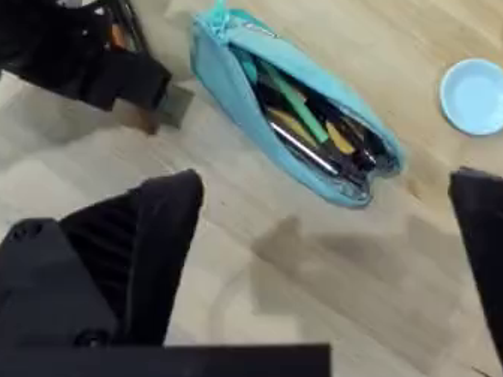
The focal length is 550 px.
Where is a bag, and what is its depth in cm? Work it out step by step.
Position in the image: (271, 87)
Endpoints: (193, 27), (373, 176)
Apparent span = sqrt((373 - 193)**2 + (176 - 27)**2) = 234 px
True span ~ 21.3 cm
Depth = focal length * true span / apparent span = 550 * 21.3 / 234 = 50.1 cm
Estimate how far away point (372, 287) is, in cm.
53.3
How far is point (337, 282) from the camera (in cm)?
53.0
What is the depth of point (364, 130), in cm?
51.6
